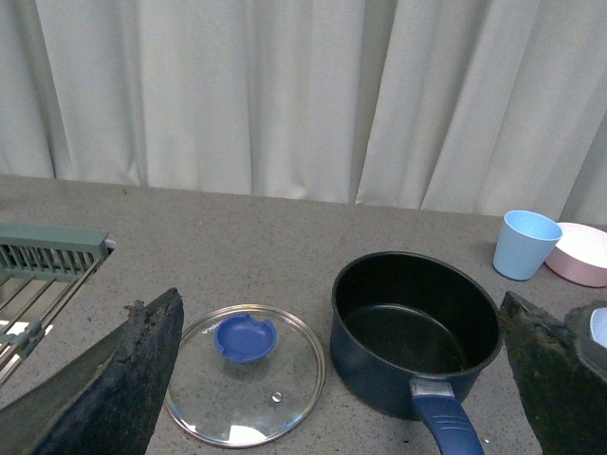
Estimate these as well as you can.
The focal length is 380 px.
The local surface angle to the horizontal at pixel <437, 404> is 20°.
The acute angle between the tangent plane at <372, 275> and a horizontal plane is 88°.
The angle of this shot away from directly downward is 57°.
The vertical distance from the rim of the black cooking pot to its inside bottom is 81 mm.
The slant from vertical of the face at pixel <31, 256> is 3°.
